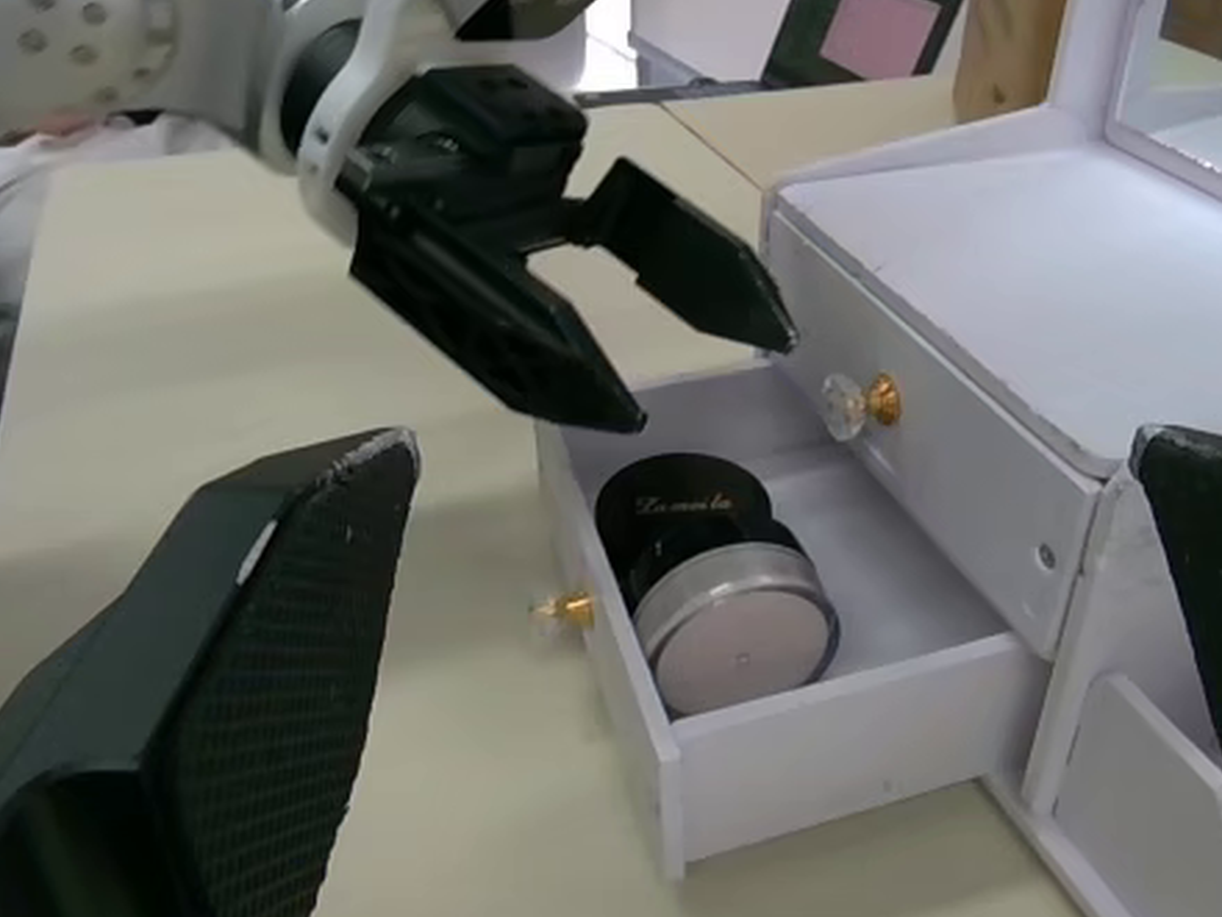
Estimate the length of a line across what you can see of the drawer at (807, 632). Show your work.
Real size ~ 14.1 cm
Opposite edges: (721, 374), (865, 806)
Apparent size = sqrt((865 - 721)**2 + (806 - 374)**2) = 455 px
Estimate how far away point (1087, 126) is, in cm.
37.9
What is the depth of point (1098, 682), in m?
0.251
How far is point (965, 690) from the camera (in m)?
0.268
